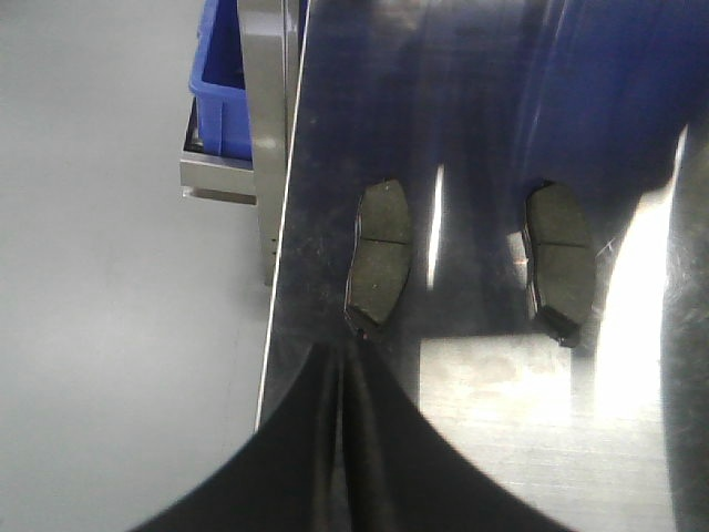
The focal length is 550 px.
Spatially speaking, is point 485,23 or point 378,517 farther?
point 485,23

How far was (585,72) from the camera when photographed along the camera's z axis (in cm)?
43.4

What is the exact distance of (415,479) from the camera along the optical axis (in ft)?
0.221

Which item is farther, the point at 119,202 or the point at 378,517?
the point at 119,202

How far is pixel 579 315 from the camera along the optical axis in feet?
1.022

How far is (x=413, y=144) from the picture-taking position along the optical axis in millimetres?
379

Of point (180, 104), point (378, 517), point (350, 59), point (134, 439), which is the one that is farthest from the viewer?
point (180, 104)

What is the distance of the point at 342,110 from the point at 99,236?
0.994m

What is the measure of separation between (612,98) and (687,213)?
0.353 ft

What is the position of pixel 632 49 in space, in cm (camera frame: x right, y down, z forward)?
(24.2, -16.0, 45.3)

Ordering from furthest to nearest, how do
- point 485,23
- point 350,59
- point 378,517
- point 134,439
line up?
point 134,439 > point 485,23 > point 350,59 > point 378,517

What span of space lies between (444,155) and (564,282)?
0.115 meters

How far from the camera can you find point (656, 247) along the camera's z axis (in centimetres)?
35.3

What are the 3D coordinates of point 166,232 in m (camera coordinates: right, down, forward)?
(-0.393, -0.023, 1.241)

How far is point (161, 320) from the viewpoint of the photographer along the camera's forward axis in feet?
3.712

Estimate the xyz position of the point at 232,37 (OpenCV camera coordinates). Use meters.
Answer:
(-0.183, -0.348, 0.929)

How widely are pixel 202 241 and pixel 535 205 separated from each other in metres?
0.986

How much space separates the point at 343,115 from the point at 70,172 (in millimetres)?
1122

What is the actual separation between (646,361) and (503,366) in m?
0.085

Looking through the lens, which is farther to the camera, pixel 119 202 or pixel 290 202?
pixel 119 202

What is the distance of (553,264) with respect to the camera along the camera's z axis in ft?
1.084

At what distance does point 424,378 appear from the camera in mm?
295

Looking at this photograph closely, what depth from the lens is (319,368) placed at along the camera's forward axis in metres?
0.102
